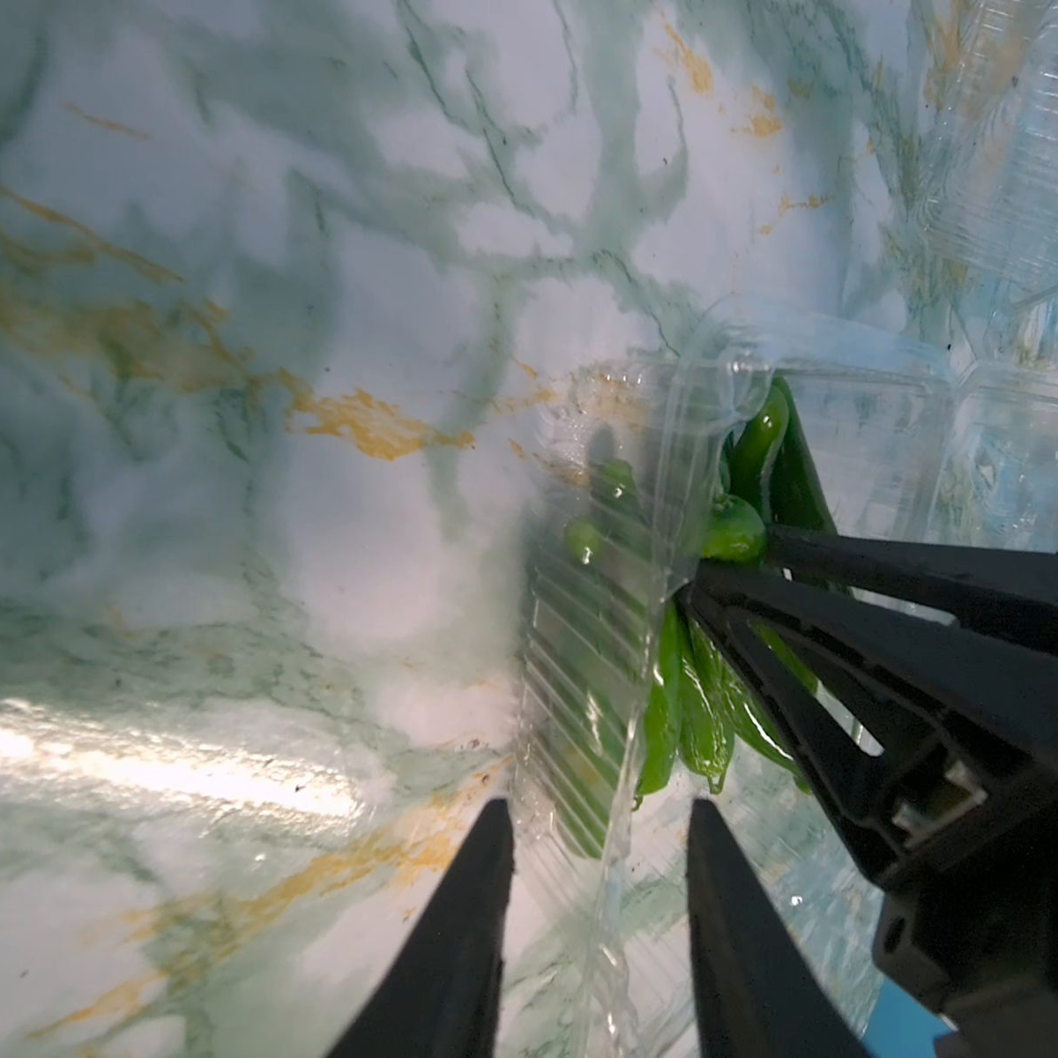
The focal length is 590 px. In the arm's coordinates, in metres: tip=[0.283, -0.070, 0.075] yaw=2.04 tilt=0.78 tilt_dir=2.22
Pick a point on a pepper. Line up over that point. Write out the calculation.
Pepper: at (662, 721)
Where the gripper would land: (397, 657)
Offset right in the image ≈ 0.062 m
Offset up in the image ≈ -0.035 m
Image right, in the arm's axes = (cos(yaw), sin(yaw)) = (cos(2.04), sin(2.04)) = (-0.452, 0.892)
Image up, in the arm's axes = (-sin(yaw), cos(yaw)) = (-0.892, -0.452)
Move = offset right × image right + offset up × image up = 0.062 × (-0.452, 0.892) + (-0.035) × (-0.892, -0.452) = (0.003, 0.071) m
Goal = tip + move = (0.283, -0.070) + (0.003, 0.071) = (0.286, 0.001) m
Length of the move = √(0.003² + 0.071²) = 0.071 m
Already lined up (within 0.02 m)? 0.071 ≥ 0.02, so no
